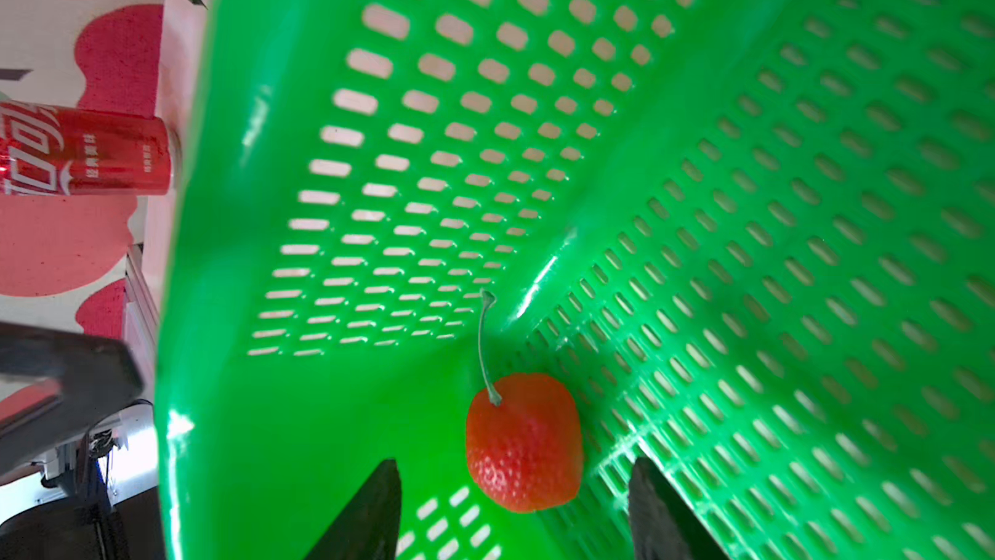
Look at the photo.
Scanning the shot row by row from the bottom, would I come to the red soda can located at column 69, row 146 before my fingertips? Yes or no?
No.
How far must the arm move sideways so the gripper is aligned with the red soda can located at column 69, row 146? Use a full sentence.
To be in line with the red soda can located at column 69, row 146, the fingertips should slide 0.333 metres left.
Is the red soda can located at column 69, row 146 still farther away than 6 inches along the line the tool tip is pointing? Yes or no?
yes
